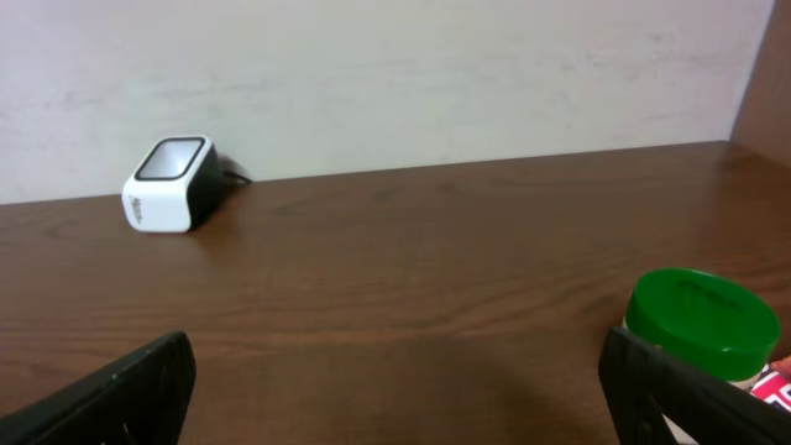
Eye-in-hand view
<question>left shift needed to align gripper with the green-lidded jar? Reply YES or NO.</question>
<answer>NO</answer>
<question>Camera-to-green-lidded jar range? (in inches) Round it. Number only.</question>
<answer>8</answer>
